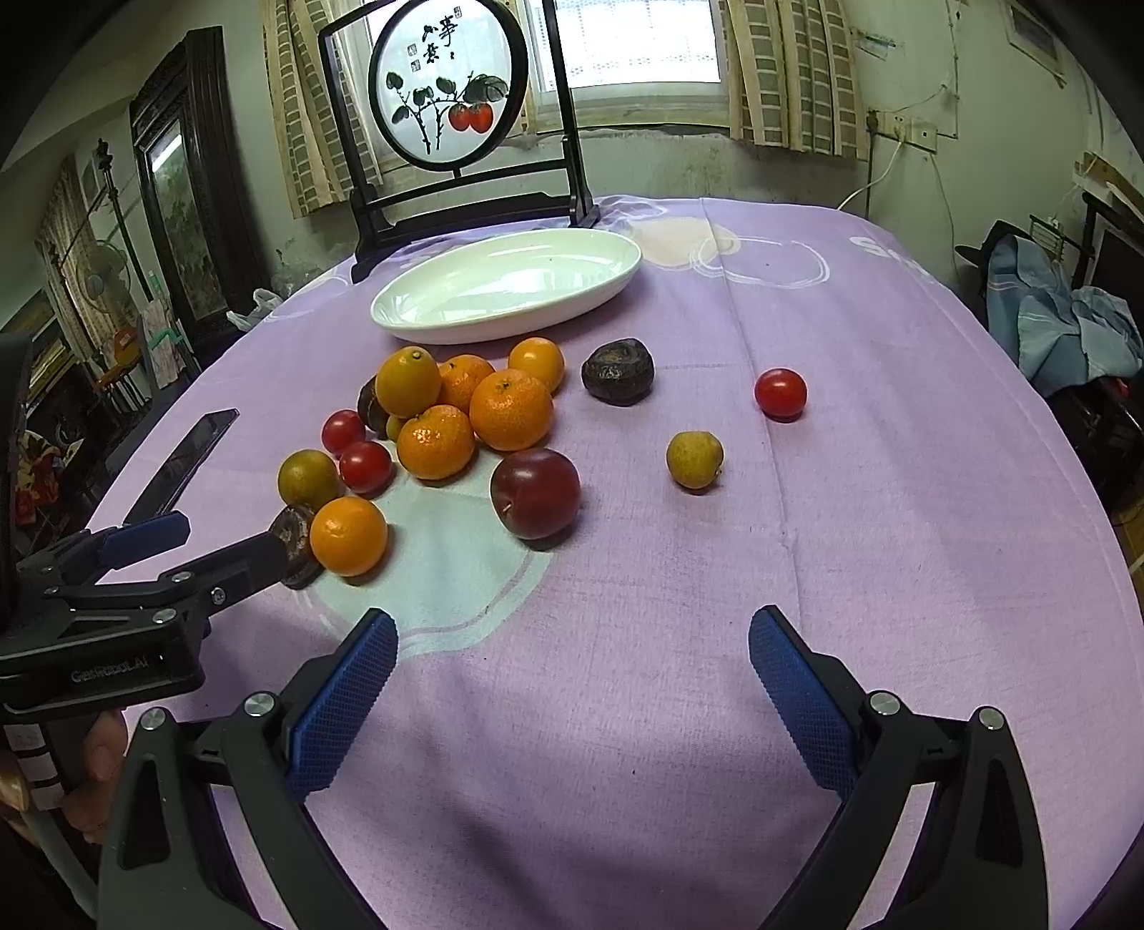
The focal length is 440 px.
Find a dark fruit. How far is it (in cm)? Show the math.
Location: (534, 488)
Endpoints: (526, 449), (545, 536)
Size in the image = √((545 − 526)² + (536 − 449)²) = 89 px
Real size ≈ 3.8 cm
Depth = focal length × real size / size in the image = 440 × 3.8 / 89 = 18.8 cm
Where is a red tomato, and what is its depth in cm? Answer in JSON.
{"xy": [780, 388], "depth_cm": 22.1}
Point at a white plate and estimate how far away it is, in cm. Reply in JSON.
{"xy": [518, 282], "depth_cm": 40.4}
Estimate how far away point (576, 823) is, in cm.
11.4
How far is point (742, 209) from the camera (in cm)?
50.1
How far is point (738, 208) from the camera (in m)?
0.50
